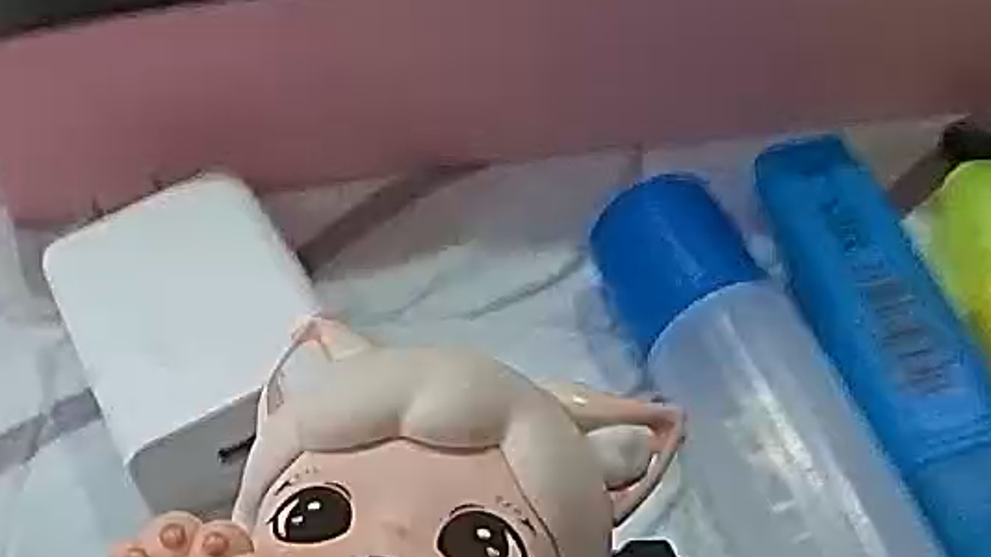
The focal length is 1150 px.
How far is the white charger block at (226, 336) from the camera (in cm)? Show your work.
True size ≈ 3.7 cm
Edges: (95, 395), (314, 298)
Apparent size = √((314 - 95)² + (395 - 298)²) = 240 px
Distance from the camera = focal length · true size / apparent size = 1150 · 3.7 / 240 = 17.7 cm
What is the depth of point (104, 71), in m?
0.198
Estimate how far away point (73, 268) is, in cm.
19.0
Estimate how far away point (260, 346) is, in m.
0.174
